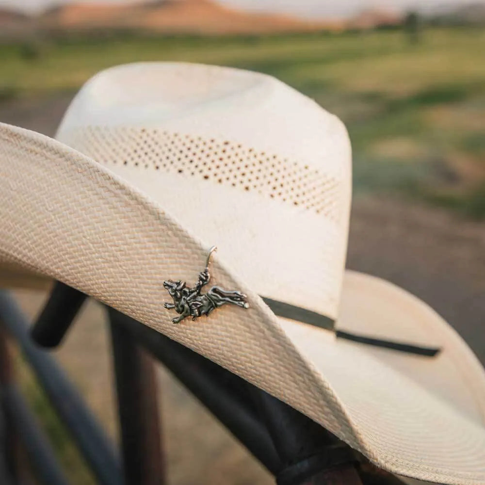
The z-distance from the camera to the hat crown at (231, 167) is 49.2 cm.
